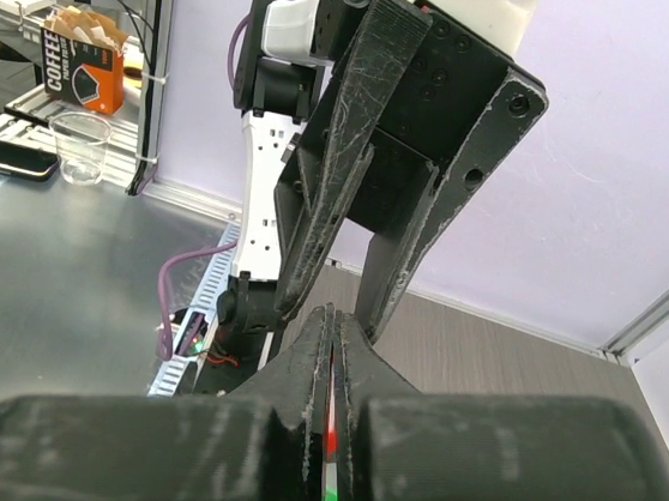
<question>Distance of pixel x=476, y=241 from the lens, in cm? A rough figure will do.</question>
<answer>That's 87cm.</answer>
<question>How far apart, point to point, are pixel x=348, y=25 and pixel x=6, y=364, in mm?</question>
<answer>roughly 522mm</answer>
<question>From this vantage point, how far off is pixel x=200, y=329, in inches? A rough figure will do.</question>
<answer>26in.</answer>
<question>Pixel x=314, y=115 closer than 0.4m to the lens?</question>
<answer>Yes</answer>
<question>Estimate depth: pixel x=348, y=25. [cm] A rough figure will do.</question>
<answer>The camera is 29cm from pixel x=348, y=25.</answer>
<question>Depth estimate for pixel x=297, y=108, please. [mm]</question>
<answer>Approximately 546mm.</answer>
